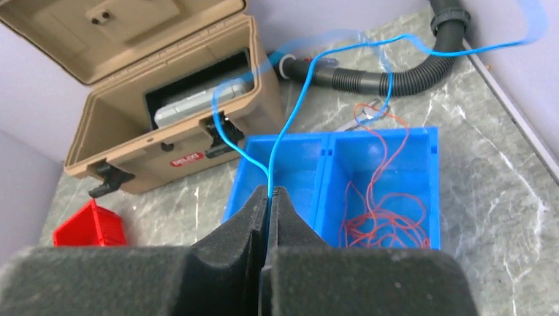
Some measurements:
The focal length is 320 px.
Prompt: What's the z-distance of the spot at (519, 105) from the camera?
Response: roughly 20.7 in

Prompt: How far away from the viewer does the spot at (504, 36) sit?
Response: roughly 19.8 in

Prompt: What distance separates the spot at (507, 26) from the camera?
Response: roughly 19.2 in

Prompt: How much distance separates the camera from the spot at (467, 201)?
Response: roughly 18.4 in

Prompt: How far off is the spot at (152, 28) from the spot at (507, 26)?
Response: roughly 26.0 in

